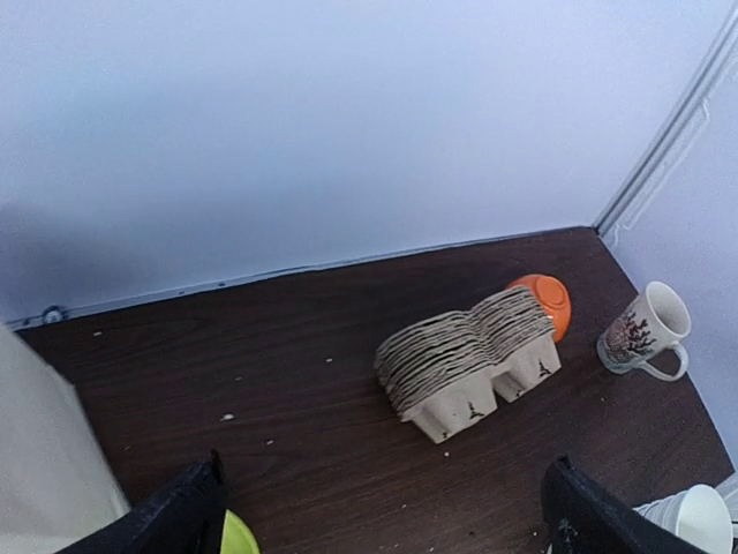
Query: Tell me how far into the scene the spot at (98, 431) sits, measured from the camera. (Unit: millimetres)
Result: I'd say 344 millimetres.
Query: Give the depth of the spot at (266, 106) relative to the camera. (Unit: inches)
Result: 13.1 inches or so.
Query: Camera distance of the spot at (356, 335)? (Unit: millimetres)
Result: I'd estimate 489 millimetres.
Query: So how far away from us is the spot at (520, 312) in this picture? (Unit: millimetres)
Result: The spot at (520, 312) sits about 423 millimetres away.
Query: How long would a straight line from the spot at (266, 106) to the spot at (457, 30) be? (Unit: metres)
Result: The distance is about 0.205 metres.
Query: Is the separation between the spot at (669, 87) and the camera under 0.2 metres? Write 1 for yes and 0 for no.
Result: 0
